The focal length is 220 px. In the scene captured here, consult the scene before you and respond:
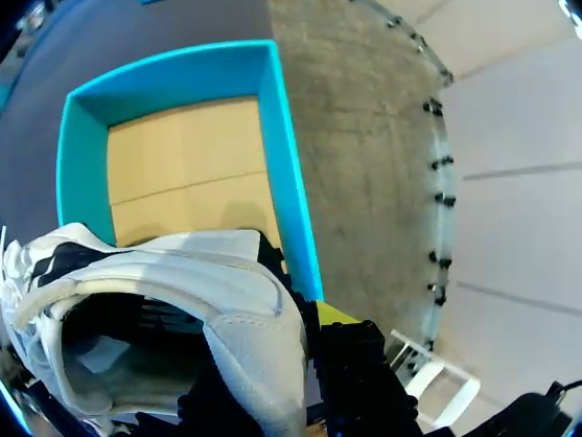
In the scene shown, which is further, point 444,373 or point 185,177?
point 444,373

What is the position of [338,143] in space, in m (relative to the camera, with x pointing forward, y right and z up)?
(1.235, 0.277, 0.444)

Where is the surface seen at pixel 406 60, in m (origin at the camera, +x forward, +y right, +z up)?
(1.414, 1.041, 1.457)

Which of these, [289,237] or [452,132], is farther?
[452,132]

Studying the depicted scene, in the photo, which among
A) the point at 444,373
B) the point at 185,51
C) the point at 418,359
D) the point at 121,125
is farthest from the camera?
the point at 418,359

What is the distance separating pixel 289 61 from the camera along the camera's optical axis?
1.152 metres

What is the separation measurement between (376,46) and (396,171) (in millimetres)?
1141

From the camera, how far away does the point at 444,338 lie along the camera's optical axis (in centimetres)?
132.2

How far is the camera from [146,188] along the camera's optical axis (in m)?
0.300

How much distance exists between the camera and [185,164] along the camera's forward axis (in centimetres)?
31.6

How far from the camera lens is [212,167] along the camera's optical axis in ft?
1.070

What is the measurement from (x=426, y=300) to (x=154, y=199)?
6.243ft

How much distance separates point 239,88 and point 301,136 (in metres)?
0.919

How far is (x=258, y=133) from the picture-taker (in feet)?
1.120

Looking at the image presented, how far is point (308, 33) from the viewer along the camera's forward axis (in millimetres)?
1184

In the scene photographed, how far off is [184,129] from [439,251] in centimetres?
185.3

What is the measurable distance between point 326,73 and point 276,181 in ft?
4.277

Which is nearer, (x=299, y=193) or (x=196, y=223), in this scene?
(x=299, y=193)

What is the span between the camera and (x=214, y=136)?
0.325m

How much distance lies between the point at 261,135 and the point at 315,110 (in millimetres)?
1011

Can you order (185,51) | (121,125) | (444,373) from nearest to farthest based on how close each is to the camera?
(185,51)
(121,125)
(444,373)

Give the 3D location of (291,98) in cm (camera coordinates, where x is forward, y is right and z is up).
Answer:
(115.7, -0.5, 70.2)

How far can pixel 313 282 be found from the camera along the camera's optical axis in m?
0.230
